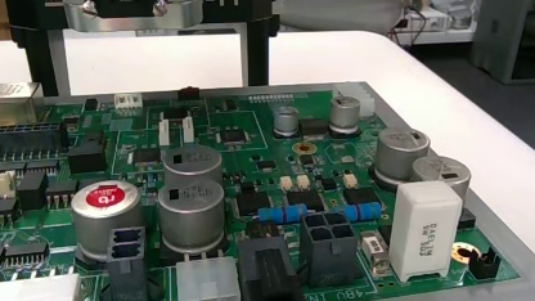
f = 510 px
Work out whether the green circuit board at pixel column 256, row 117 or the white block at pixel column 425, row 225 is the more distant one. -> the green circuit board
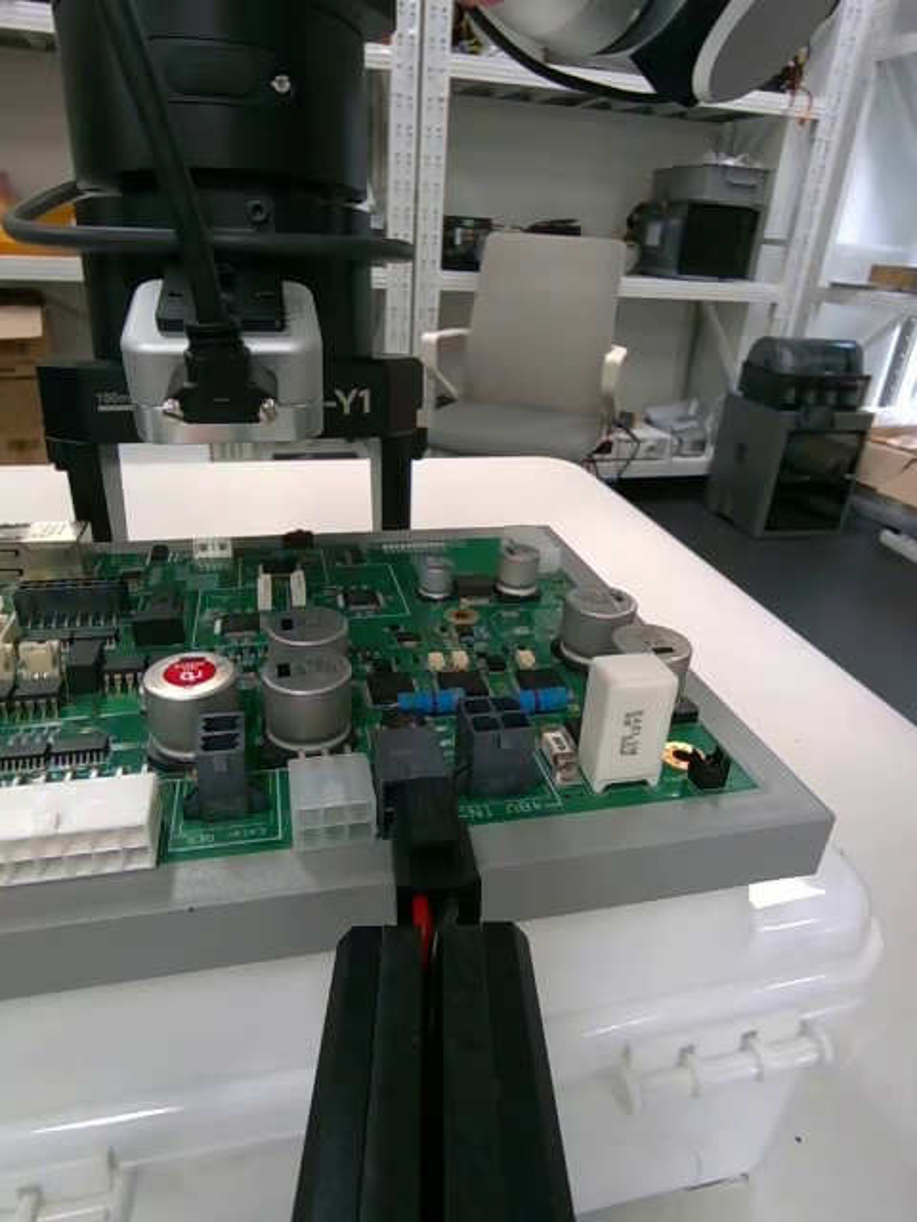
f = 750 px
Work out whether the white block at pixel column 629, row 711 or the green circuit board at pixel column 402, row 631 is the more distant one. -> the green circuit board
